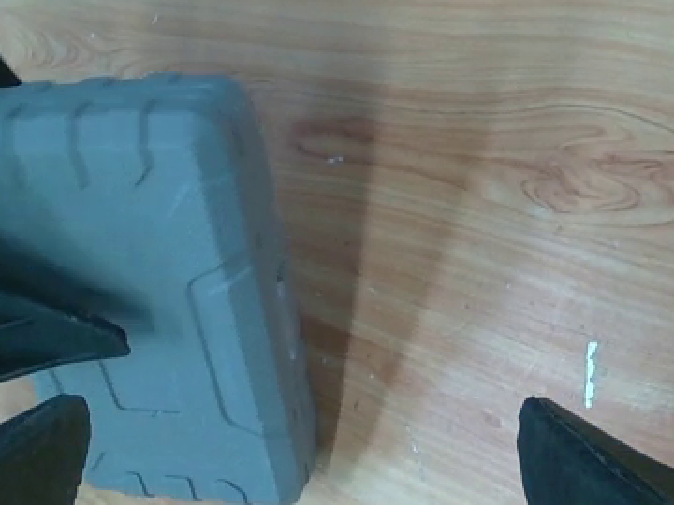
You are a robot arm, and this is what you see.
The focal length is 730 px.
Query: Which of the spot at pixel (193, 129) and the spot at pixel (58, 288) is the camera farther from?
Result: the spot at pixel (58, 288)
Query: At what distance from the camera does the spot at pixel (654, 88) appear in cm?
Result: ~26.7 cm
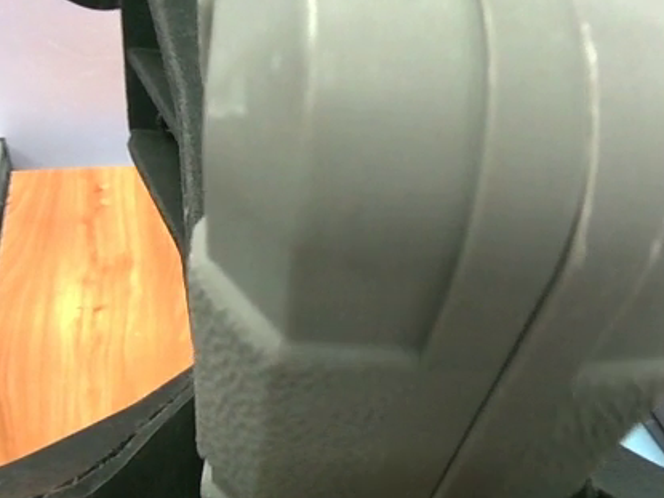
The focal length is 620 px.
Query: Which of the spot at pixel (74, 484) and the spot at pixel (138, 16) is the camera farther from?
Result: the spot at pixel (138, 16)
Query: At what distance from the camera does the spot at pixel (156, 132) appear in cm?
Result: ~16.4 cm
